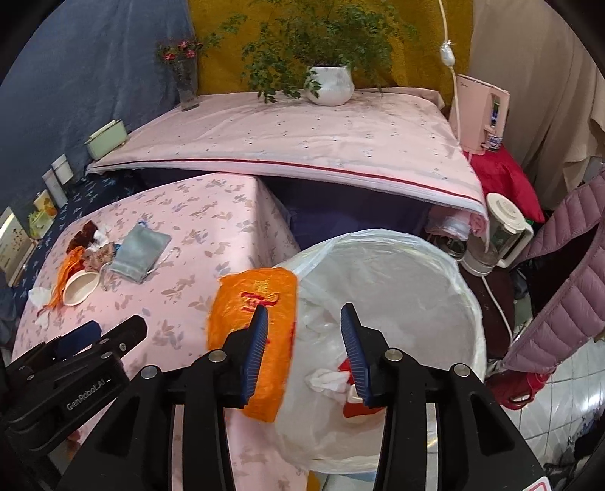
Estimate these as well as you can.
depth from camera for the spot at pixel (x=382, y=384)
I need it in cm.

Roughly 6.7 cm

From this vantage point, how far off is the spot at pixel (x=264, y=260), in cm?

Roughly 36.7 cm

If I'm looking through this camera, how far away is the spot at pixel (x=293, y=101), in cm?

Roughly 70.0 cm

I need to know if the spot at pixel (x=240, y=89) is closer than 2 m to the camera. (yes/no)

Yes

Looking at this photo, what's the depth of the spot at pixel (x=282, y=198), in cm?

Roughly 63.0 cm

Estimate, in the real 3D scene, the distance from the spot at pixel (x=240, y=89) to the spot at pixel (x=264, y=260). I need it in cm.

Roughly 108.1 cm

